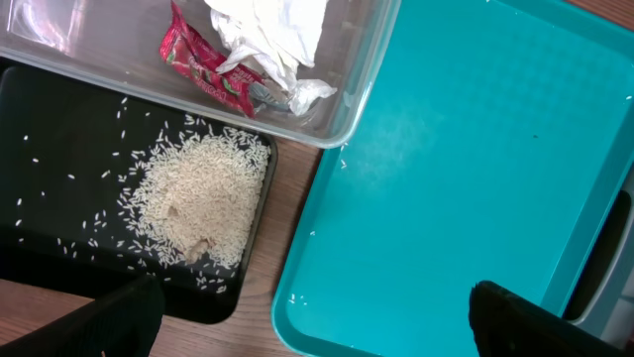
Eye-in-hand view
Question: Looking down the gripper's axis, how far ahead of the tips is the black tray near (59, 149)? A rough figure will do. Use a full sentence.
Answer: Depth-wise, along the approach, the black tray near (59, 149) lies in front of the fingers by 209 millimeters.

